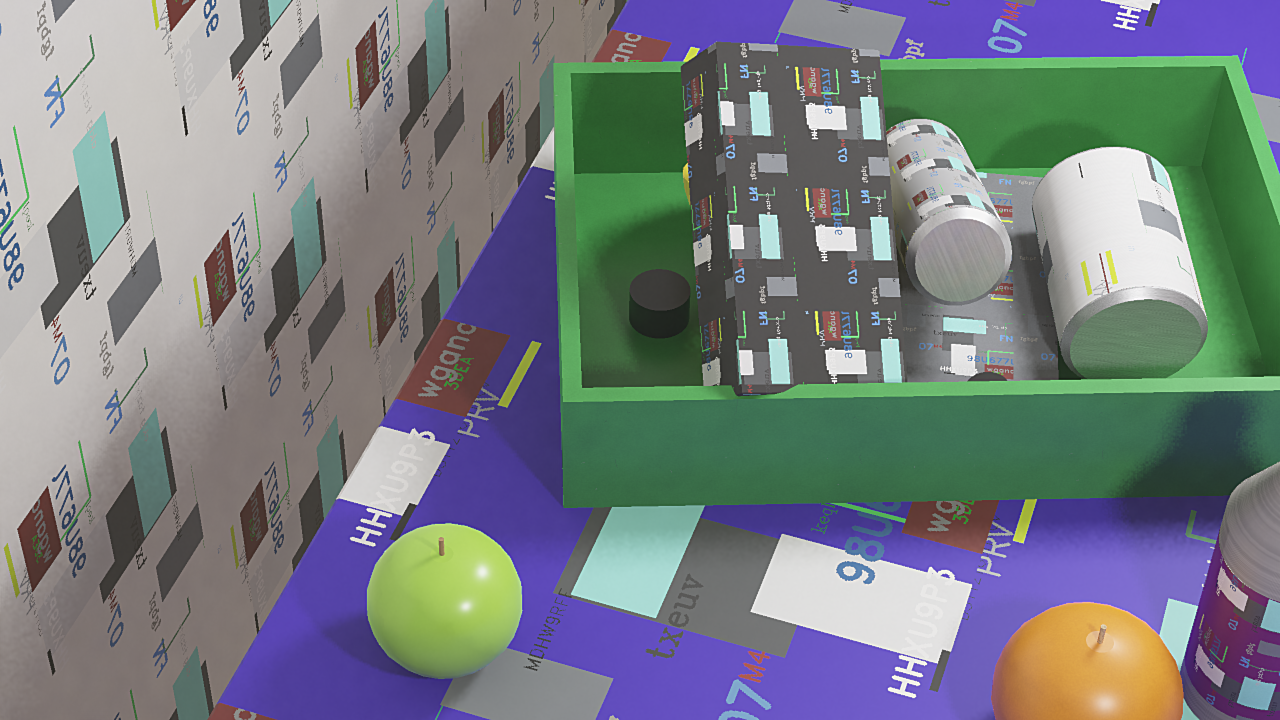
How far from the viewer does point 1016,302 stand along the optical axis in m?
1.280

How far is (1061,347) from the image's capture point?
123.2 cm

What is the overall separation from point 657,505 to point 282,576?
744 millimetres

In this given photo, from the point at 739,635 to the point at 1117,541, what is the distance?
0.648 ft

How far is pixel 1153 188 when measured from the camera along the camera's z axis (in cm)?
125.7

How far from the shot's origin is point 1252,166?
1.298 meters

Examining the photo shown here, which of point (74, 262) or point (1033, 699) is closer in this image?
point (1033, 699)

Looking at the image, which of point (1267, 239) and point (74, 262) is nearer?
point (1267, 239)

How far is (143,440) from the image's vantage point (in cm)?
157.1

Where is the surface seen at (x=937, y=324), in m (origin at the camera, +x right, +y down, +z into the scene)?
(0.155, -0.018, 1.267)

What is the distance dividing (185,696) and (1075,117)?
786 millimetres

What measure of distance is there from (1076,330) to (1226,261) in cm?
16.4

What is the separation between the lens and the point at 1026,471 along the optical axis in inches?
47.25

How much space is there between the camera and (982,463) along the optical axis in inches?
47.03

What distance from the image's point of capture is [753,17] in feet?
4.900

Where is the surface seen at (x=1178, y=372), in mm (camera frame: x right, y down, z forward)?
(282, 7, 1277)

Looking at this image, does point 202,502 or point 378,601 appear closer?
point 378,601
